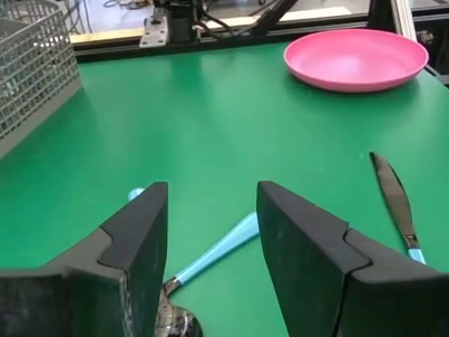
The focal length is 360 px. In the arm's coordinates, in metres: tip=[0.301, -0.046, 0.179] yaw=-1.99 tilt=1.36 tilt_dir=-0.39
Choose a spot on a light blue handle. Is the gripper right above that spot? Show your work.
Light blue handle: at (207, 259)
Where the gripper would land: below the picture
Offset right in the picture ≈ -0.011 m
Offset up in the picture ≈ 0.120 m
Picture right, in the arm's axes = (cos(yaw), sin(yaw)) = (cos(-1.99), sin(-1.99)) = (-0.407, -0.913)
Picture up, in the arm's axes = (-sin(yaw), cos(yaw)) = (0.913, -0.407)
Move = offset right × picture right + offset up × picture up = -0.011 × (-0.407, -0.913) + 0.120 × (0.913, -0.407) = (0.114, -0.039) m
Goal = tip + move = (0.301, -0.046) + (0.114, -0.039) = (0.415, -0.085) m
Distance to move = √(0.114² + (-0.039)²) = 0.120 m
Lined up (within 0.02 m)? 0.120 ≥ 0.02, so no
